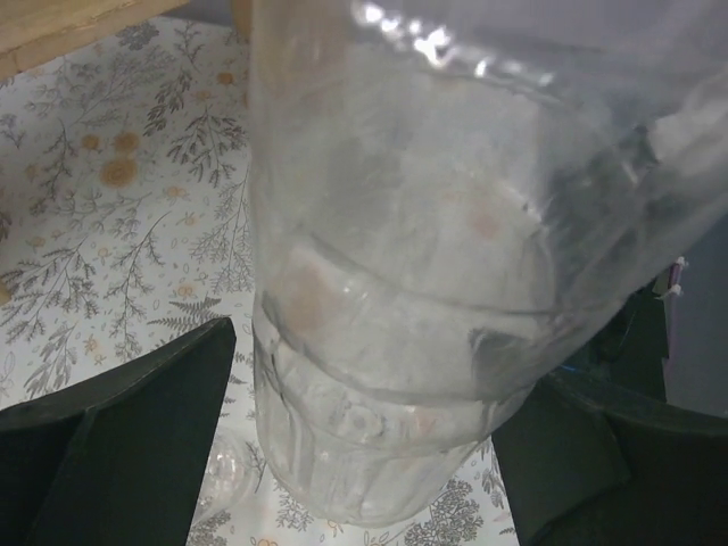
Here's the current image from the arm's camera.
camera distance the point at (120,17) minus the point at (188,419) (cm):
17.8
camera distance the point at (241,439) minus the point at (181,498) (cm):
27.9
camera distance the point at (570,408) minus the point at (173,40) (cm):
-48.3
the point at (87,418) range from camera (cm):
7.2
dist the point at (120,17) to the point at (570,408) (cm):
34.8
